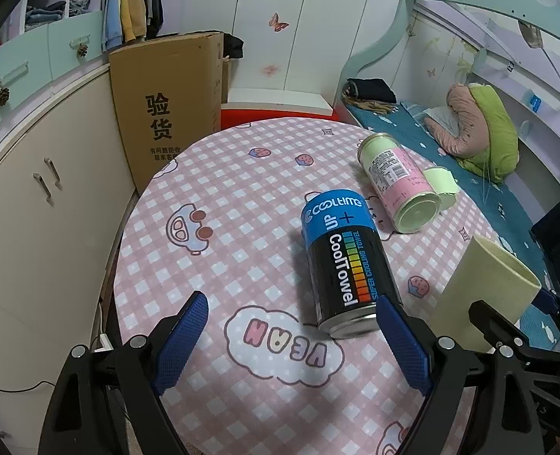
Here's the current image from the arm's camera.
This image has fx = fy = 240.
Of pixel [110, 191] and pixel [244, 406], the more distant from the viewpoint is pixel [110, 191].
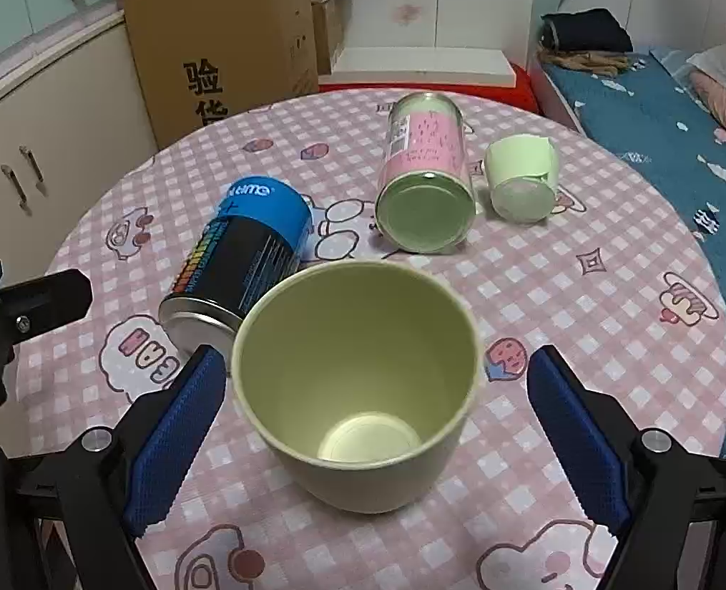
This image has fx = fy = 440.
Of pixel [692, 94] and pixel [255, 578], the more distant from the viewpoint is pixel [692, 94].
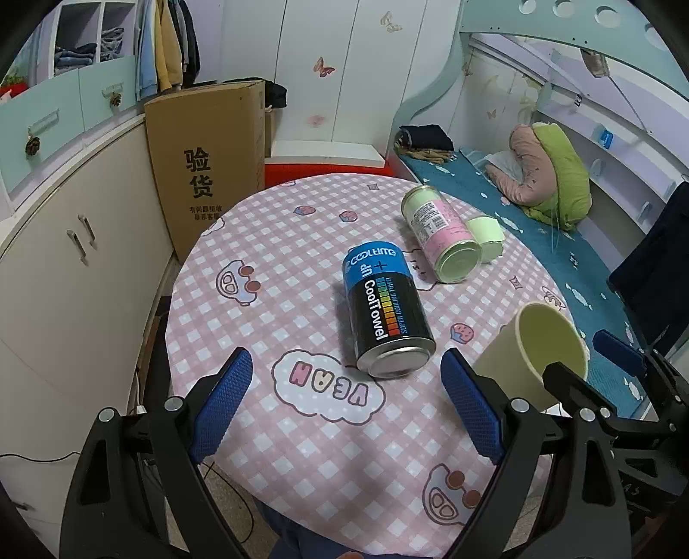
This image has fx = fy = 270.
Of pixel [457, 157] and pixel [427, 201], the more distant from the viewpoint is pixel [457, 157].
